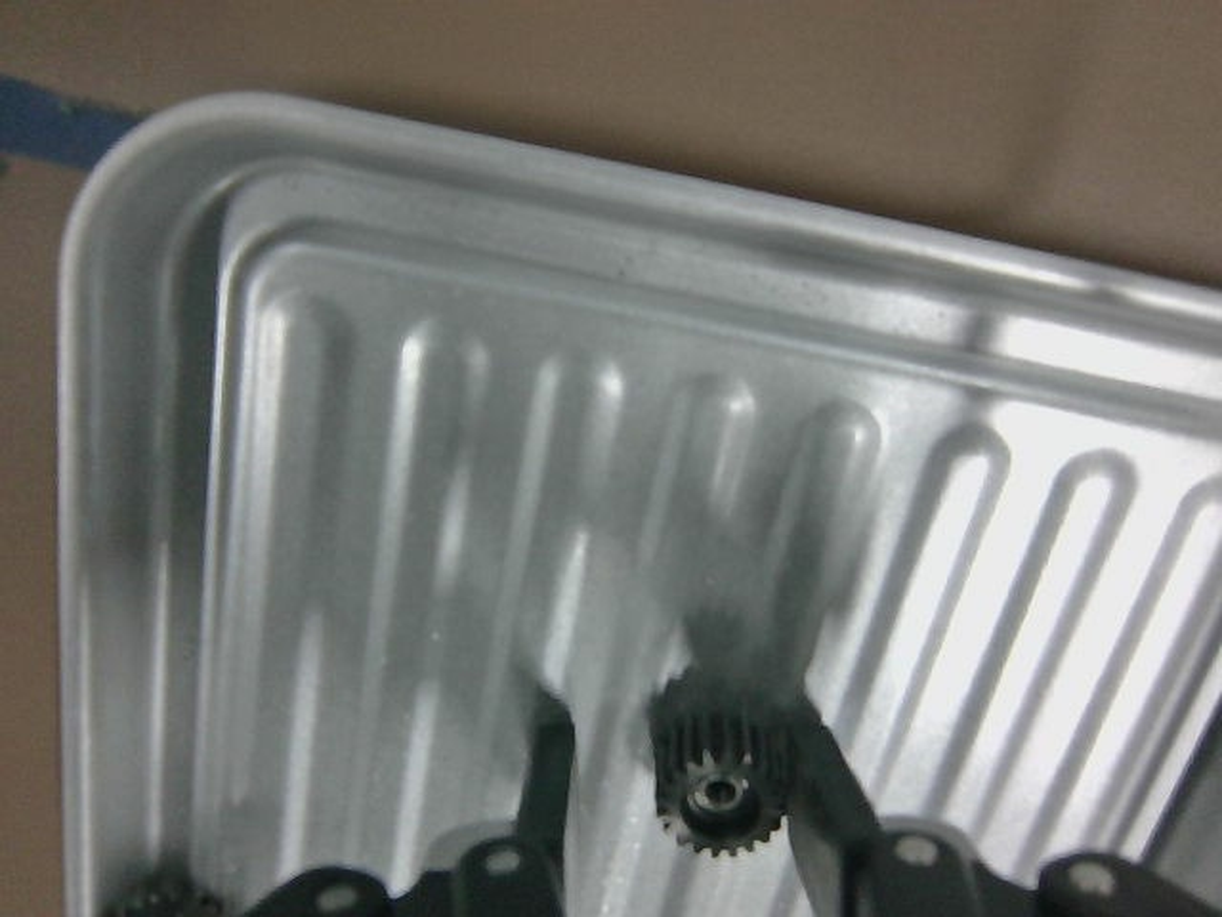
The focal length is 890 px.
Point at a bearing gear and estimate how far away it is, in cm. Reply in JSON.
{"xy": [718, 736], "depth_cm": 14.5}
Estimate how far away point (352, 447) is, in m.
0.14
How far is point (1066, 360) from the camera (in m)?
0.13
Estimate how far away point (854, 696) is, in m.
0.15
